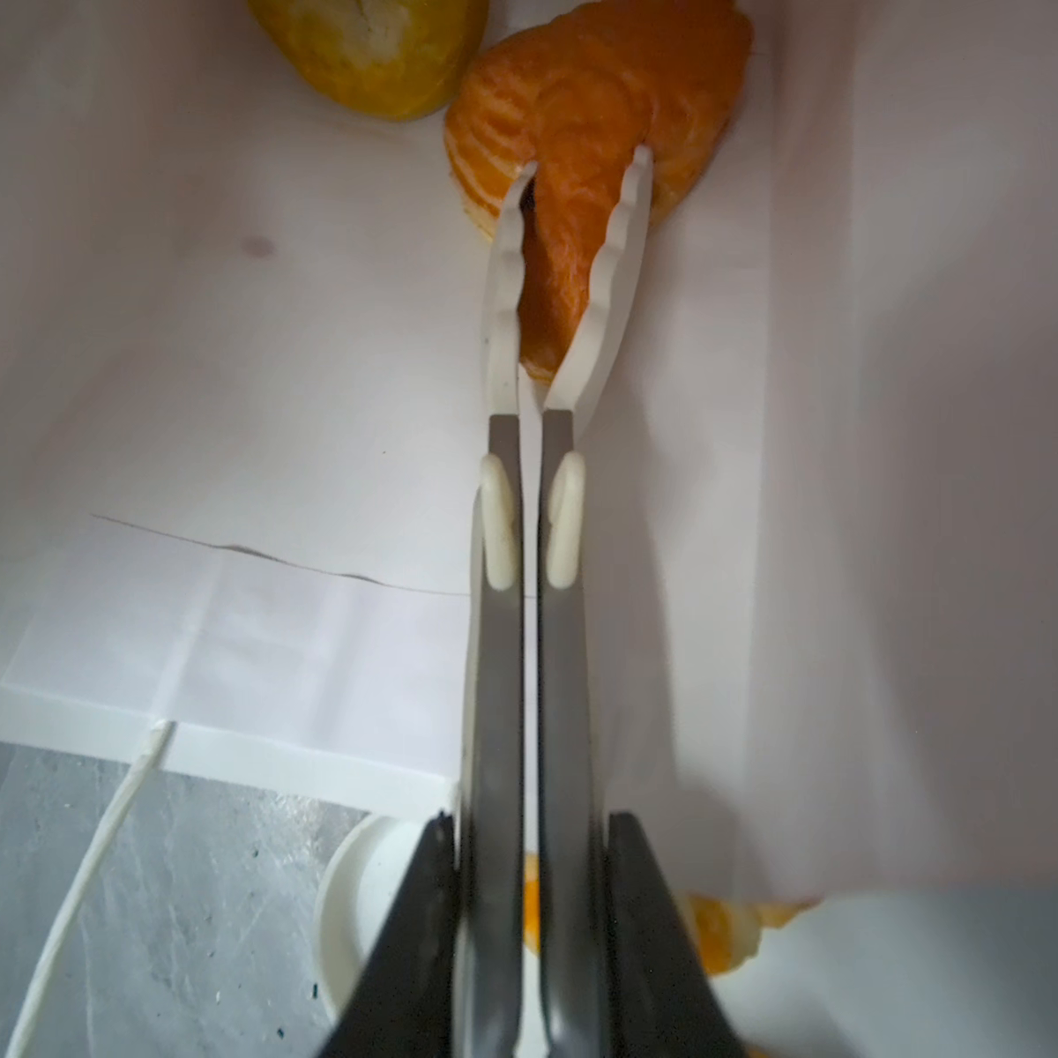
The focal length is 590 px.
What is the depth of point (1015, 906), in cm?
17.4
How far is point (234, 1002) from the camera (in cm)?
18.5
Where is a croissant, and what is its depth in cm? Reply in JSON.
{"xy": [625, 75], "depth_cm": 15.2}
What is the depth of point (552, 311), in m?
0.144
